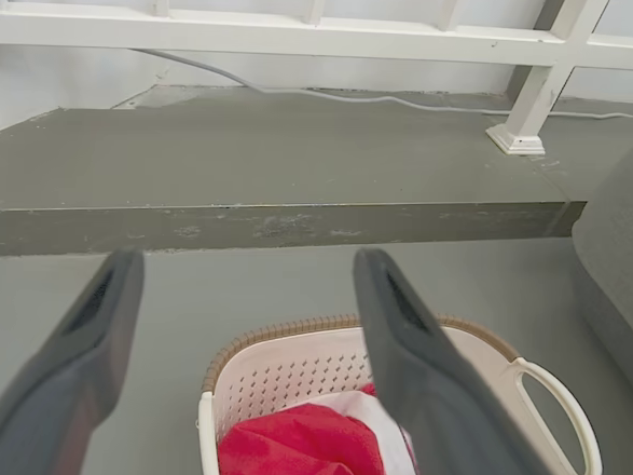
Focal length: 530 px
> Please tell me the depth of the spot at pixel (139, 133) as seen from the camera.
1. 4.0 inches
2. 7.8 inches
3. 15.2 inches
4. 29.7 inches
4.
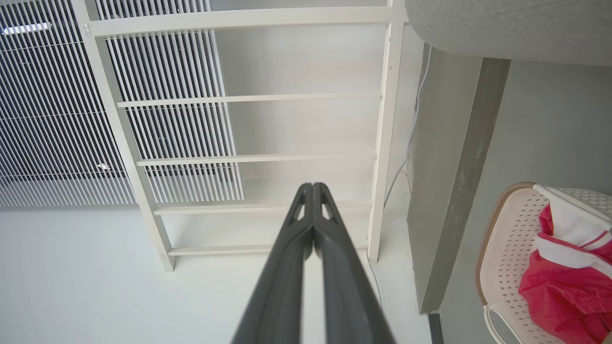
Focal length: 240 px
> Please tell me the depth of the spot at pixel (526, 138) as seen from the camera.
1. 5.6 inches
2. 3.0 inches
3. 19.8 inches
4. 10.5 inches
3.
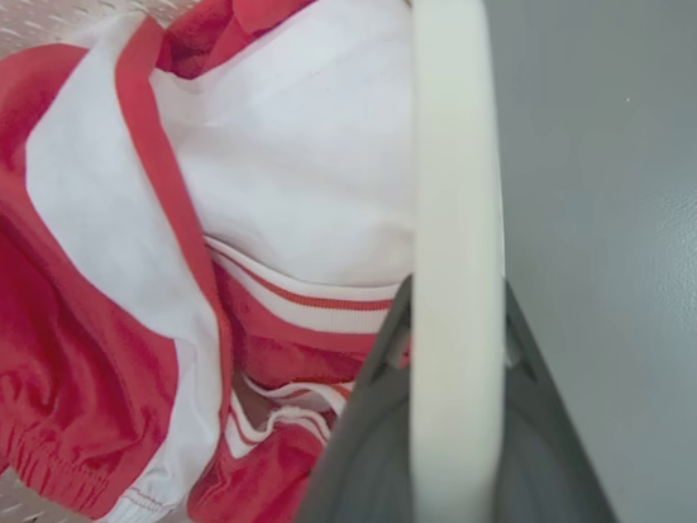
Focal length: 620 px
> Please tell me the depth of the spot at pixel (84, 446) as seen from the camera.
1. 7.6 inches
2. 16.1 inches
1.
